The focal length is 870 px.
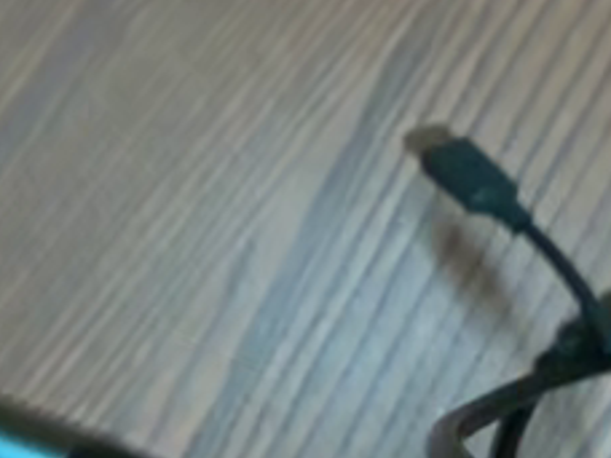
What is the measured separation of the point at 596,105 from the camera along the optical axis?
11.13 inches

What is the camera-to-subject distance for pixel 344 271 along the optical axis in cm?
28.0

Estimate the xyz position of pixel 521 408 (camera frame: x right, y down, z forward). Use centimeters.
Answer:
(6.6, 5.5, 25.8)

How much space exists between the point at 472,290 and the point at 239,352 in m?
0.076

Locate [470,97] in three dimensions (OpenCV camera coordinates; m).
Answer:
(0.056, -0.044, 0.290)

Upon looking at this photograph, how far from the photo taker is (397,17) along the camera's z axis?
0.303m

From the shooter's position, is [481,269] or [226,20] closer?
[481,269]

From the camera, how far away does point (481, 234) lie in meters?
0.276

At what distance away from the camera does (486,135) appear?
286 mm

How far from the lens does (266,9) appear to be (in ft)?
1.023

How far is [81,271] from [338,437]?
100mm

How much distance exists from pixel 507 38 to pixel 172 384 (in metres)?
0.159

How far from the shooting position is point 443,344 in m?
0.268

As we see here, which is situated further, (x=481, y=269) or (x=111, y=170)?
(x=111, y=170)

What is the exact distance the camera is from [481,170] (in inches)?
11.11

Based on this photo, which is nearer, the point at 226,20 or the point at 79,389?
the point at 79,389

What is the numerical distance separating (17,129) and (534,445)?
201 millimetres

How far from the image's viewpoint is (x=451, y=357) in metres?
0.266

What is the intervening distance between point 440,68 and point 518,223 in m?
0.061

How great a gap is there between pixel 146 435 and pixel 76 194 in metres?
0.084

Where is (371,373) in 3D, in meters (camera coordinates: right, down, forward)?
(0.021, 0.045, 0.269)
